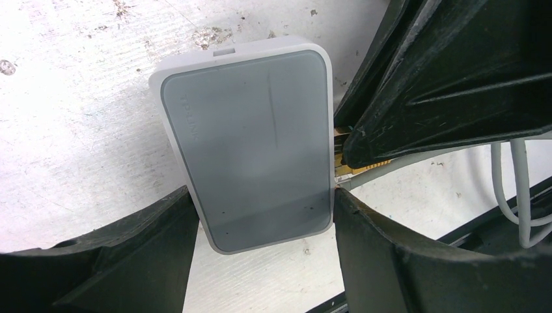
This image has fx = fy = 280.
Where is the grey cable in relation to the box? The grey cable is to the right of the box.
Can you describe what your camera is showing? A grey-faced box with a pale rim sits between two black gripper fingers above a scuffed white surface, with a black object and a grey cable to the right.
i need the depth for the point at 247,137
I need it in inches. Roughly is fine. It's about 5 inches away.
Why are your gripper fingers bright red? They aren't red; they're black.
